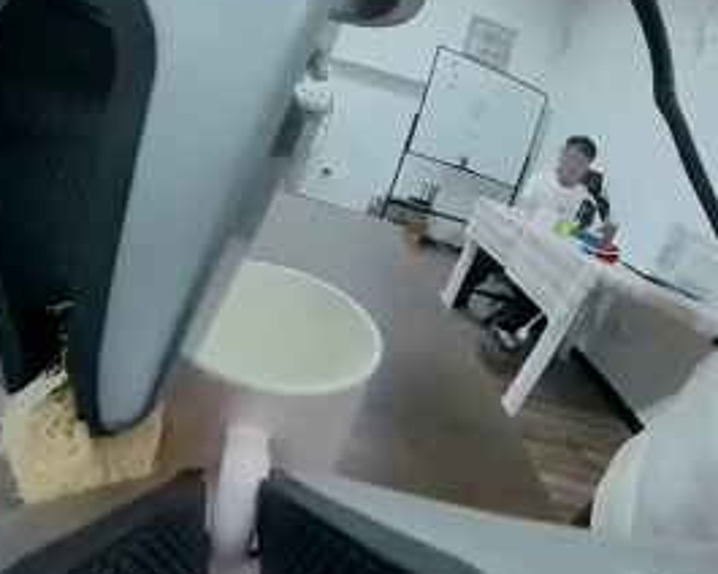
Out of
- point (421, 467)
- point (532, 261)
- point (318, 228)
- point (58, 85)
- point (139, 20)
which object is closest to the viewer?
point (139, 20)

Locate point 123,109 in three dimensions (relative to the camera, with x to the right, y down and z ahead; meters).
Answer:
(-0.042, -0.034, 0.064)

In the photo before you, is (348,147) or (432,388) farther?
(348,147)

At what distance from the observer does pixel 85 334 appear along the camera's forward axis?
0.073 m

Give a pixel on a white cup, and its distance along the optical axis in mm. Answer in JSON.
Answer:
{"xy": [285, 342], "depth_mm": 129}

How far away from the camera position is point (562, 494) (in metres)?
1.655

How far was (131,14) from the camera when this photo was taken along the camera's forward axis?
6.0cm

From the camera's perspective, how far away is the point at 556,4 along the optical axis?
11.225 feet

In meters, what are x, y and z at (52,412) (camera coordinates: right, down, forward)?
(-0.072, 0.033, 0.079)

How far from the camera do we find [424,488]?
21.8 cm

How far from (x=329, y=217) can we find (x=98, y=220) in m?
0.641

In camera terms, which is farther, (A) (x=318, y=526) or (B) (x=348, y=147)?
(B) (x=348, y=147)

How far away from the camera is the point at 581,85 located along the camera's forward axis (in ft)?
10.667

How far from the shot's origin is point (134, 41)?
6.1 cm

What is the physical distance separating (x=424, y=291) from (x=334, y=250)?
0.126 m

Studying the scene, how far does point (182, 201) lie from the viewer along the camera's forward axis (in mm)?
69

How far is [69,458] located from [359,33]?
3.911m

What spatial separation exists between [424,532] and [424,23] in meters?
4.061
